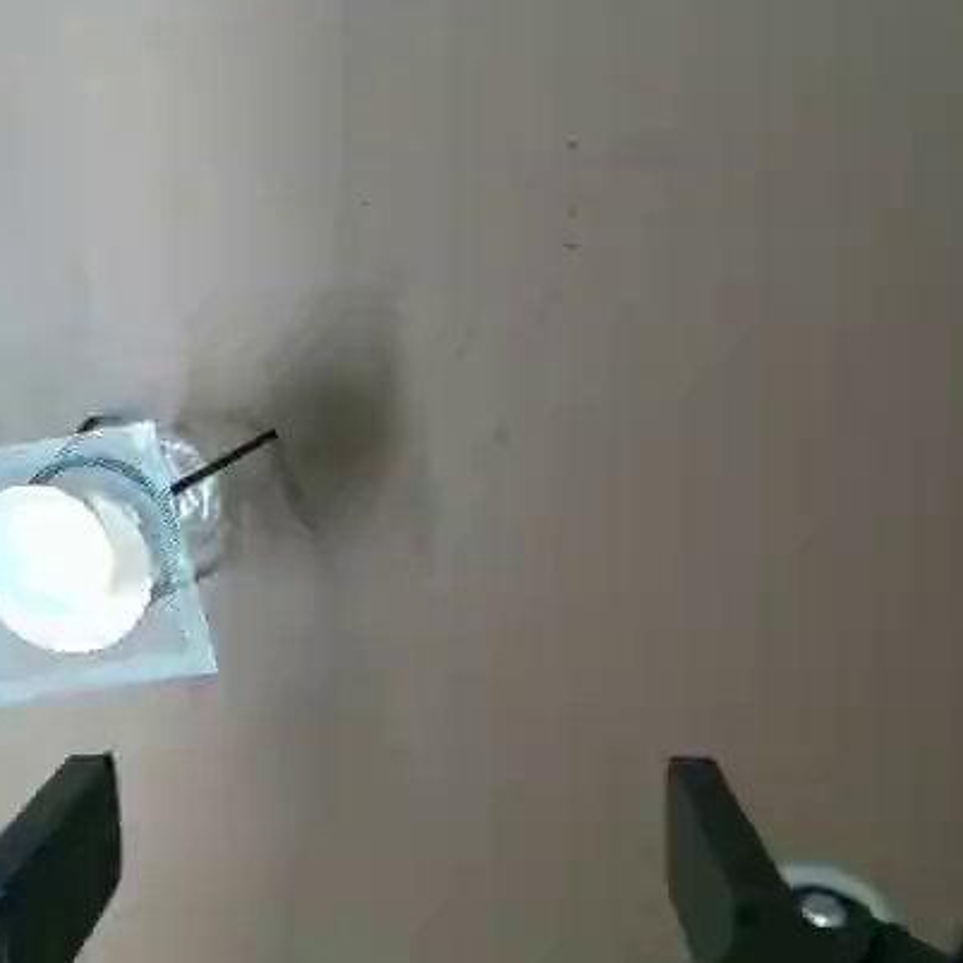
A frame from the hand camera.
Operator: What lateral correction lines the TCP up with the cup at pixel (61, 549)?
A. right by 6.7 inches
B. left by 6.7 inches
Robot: B.
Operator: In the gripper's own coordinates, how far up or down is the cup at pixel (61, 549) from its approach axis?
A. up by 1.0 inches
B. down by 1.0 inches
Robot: B.
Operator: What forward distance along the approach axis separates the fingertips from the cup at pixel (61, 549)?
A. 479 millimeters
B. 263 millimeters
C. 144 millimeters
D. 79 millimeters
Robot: B.
